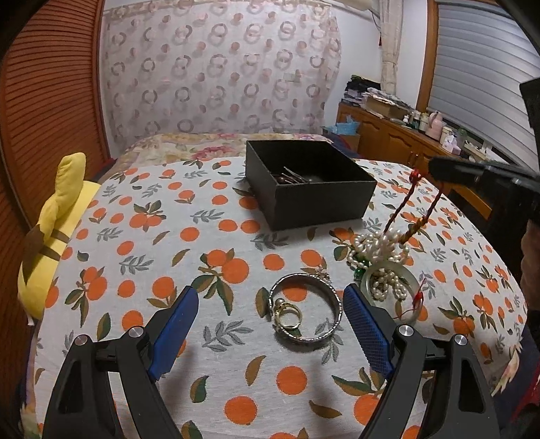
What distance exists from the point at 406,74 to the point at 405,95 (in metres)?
0.243

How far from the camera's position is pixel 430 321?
14.8 centimetres

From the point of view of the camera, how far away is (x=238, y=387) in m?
0.108

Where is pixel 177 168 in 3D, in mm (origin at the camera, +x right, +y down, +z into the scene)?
(-155, -87, 330)

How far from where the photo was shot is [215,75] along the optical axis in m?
1.620

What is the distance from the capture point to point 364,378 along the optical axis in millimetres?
113

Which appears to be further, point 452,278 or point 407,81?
point 407,81

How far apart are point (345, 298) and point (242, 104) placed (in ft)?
7.005

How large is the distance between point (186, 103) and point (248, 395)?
7.065 ft

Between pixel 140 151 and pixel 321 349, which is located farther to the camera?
pixel 140 151

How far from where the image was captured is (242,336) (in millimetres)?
138

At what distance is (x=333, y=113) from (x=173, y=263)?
244.4 cm

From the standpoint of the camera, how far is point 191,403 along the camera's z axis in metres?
0.093

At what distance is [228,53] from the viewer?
1.507 m

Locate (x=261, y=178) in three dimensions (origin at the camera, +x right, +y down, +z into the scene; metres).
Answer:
(-0.010, -0.046, 0.237)

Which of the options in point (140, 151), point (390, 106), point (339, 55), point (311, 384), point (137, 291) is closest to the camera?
point (311, 384)

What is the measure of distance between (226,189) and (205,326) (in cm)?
19.0

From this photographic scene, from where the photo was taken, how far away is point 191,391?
0.100m

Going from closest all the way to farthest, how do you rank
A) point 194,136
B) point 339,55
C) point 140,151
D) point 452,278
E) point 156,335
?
point 156,335 < point 452,278 < point 140,151 < point 194,136 < point 339,55

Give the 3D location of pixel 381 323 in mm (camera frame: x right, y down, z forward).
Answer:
(48, 44, 75)

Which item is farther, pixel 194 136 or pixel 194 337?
pixel 194 136

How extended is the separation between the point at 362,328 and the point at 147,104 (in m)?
2.235

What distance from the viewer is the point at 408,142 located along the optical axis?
131.9 centimetres
